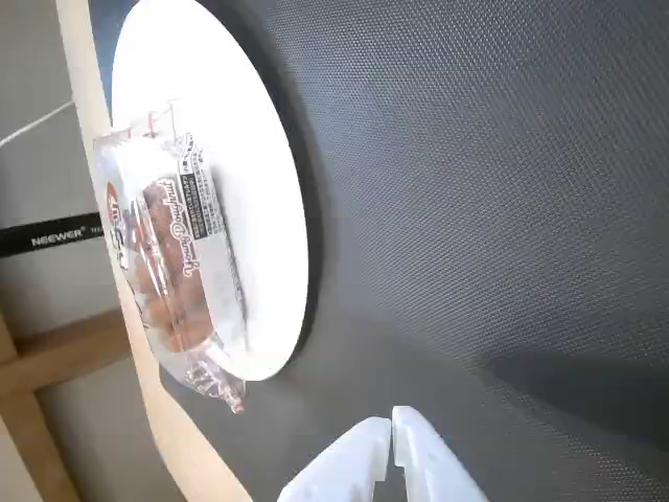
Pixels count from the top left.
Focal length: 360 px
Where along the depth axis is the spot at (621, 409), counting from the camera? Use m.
0.092m.
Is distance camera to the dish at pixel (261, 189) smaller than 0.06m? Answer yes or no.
No.
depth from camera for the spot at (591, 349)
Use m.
Around 0.093m.
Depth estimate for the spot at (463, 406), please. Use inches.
Depth: 4.9in.
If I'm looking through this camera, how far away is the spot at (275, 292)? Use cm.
It's roughly 16.6cm from the lens.
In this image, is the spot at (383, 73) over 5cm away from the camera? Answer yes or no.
Yes.
